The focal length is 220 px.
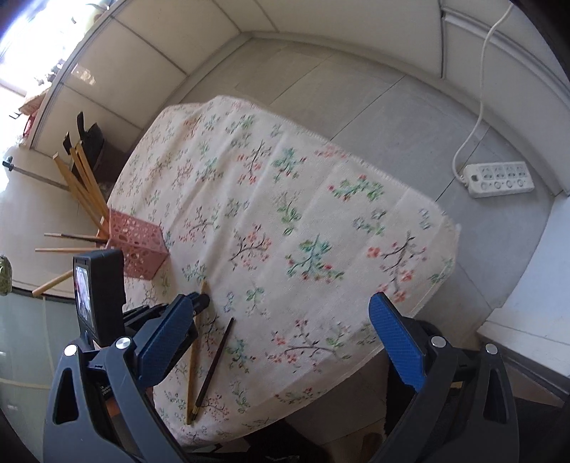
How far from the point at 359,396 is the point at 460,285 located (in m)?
0.32

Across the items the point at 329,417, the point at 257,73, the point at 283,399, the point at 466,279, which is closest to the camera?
the point at 283,399

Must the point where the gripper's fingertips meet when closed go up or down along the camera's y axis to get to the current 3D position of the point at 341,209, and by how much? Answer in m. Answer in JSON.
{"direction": "up", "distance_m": 0.061}

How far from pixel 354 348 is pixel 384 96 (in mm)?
620

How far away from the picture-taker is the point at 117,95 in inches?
28.10

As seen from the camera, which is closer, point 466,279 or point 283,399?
point 283,399

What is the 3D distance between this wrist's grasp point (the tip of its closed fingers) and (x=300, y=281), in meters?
0.07

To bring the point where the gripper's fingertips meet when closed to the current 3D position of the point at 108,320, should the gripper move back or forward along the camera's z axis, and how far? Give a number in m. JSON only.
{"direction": "back", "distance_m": 0.022}

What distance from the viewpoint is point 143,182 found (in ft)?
1.26

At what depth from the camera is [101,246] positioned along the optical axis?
0.835 feet

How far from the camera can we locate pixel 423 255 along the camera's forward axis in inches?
6.12

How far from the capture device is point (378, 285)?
6.58 inches

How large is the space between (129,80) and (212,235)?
1140 mm

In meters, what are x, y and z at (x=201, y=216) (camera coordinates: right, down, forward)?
(-0.107, -0.027, 0.282)

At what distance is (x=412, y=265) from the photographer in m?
0.16

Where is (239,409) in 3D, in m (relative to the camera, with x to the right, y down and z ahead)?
(-0.049, 0.202, 0.193)

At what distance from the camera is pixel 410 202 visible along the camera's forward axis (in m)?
0.17

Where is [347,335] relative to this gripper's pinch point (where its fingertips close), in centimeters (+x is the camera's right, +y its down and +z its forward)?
(5.6, 4.9, 3.9)

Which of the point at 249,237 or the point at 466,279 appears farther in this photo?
the point at 466,279

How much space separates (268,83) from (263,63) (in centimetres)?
19.9

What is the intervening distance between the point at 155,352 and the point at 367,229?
178 millimetres

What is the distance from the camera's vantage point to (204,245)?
26.6 centimetres

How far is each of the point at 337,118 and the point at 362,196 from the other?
1.463 ft

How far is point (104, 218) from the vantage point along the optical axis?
0.25 meters

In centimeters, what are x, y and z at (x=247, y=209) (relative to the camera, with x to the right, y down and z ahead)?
(-3.8, -3.0, 24.7)

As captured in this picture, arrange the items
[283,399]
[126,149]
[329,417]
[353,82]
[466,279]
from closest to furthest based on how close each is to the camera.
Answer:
[283,399] < [466,279] < [329,417] < [353,82] < [126,149]

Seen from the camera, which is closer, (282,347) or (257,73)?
(282,347)
